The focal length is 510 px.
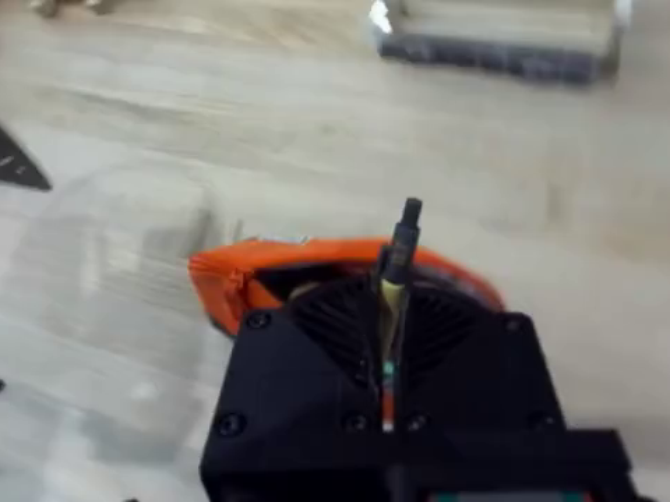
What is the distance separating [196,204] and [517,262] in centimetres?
28.3

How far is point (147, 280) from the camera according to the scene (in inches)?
17.94

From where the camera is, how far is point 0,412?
1.447 feet

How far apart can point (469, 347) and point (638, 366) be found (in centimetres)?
27.1

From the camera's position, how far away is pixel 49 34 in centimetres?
59.0

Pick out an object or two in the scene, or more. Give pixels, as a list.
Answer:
- pen (398,258)

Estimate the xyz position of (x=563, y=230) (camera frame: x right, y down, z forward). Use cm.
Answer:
(18.1, -1.6, 39.0)

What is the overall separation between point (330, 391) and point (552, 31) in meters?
0.374

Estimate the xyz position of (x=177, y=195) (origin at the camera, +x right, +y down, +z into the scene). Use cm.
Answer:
(-14.1, -5.0, 47.9)

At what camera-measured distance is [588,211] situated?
390mm

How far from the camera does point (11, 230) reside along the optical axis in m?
0.505

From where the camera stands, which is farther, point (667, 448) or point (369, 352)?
point (667, 448)

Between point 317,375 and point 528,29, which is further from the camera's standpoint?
point 528,29

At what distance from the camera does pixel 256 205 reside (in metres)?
0.458

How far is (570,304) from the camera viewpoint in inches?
14.62

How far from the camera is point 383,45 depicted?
0.462m

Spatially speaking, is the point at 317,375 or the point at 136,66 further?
the point at 136,66

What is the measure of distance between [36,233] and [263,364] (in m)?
0.433
